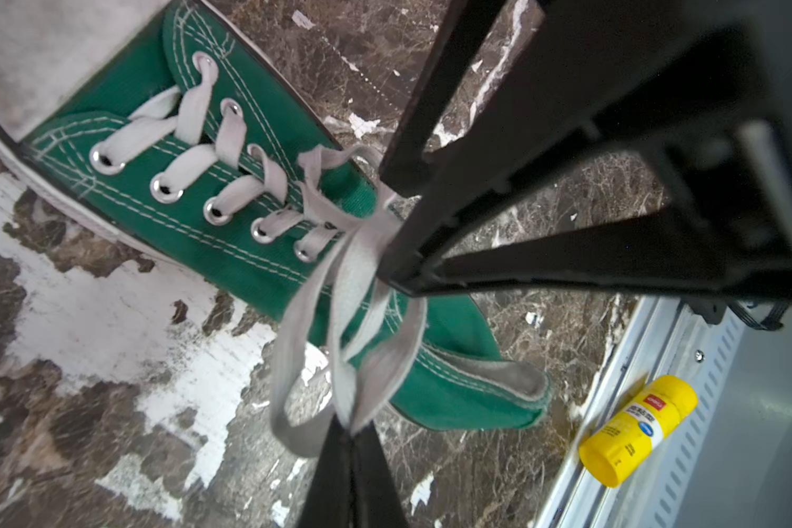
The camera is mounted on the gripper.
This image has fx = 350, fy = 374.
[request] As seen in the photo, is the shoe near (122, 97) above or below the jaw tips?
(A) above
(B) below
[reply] A
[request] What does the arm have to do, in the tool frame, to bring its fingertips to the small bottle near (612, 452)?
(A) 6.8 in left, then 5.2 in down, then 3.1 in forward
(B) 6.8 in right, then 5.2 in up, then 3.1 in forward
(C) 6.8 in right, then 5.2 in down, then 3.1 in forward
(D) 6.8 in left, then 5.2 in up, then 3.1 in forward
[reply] C
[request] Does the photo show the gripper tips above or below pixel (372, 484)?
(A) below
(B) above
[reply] B
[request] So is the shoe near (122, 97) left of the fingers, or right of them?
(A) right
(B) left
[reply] B
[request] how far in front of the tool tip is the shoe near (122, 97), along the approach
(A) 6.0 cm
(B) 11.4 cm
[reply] A
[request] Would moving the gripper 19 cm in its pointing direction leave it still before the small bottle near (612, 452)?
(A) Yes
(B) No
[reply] B
